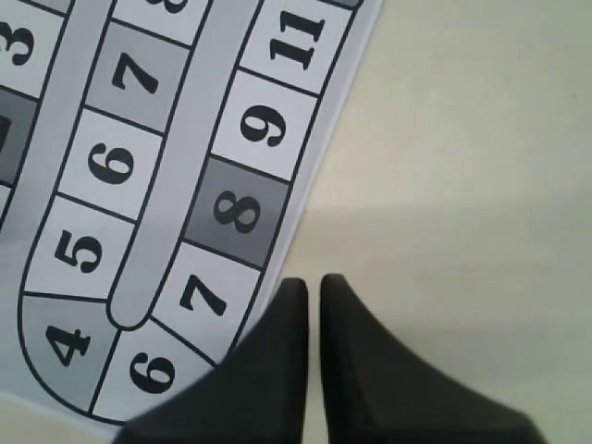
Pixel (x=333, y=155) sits 231 millimeters from the camera.
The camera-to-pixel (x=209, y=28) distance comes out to 231 millimeters.
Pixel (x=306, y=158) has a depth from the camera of 231 millimeters.
